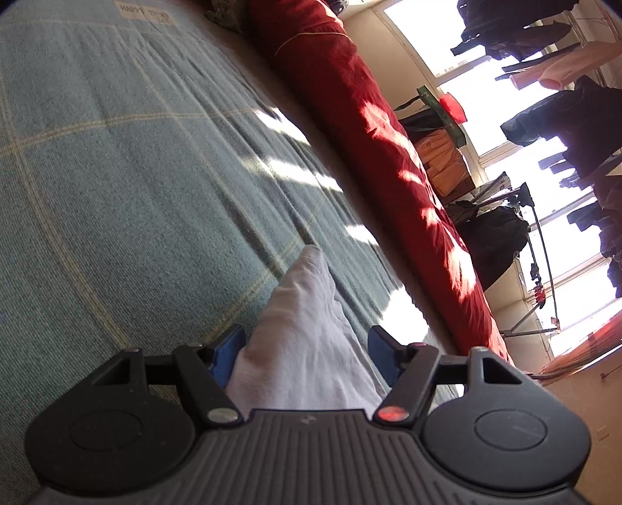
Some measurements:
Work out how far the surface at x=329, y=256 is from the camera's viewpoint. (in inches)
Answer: 13.9 in
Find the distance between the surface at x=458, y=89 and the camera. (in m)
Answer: 1.771 m
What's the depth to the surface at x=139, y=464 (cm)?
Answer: 4.1 cm
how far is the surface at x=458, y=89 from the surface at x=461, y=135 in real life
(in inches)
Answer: 31.9 in
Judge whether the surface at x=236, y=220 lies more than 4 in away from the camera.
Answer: Yes
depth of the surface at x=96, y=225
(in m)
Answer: 0.123 m
